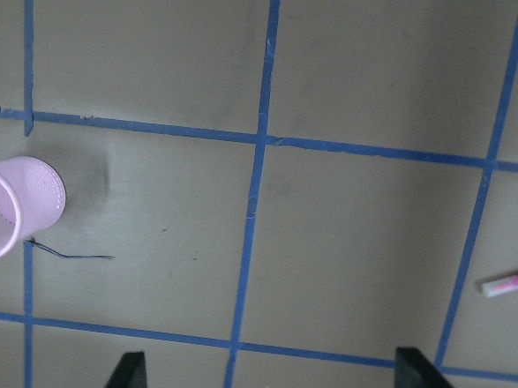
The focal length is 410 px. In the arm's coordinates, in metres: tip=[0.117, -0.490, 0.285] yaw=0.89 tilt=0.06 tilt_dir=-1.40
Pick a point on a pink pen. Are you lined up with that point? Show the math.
Pink pen: at (503, 286)
Going straight down, the gripper lands at: (260, 221)
Gap right in the picture ≈ 0.267 m
Gap up in the picture ≈ -0.077 m
Picture right, in the arm's axes = (cos(yaw), sin(yaw)) = (cos(0.89), sin(0.89)) = (0.629, 0.777)
Picture up, in the arm's axes = (-sin(yaw), cos(yaw)) = (-0.777, 0.629)
Move = gap right * picture right + gap up * picture up = 0.267 * (0.629, 0.777) + (-0.077) * (-0.777, 0.629) = (0.228, 0.159) m
Target = tip + move = (0.117, -0.490) + (0.228, 0.159) = (0.345, -0.331) m
Distance to move = sqrt(0.228^2 + 0.159^2) = 0.278 m
Lined up (within 0.02 m)? 0.278 >= 0.02, so no
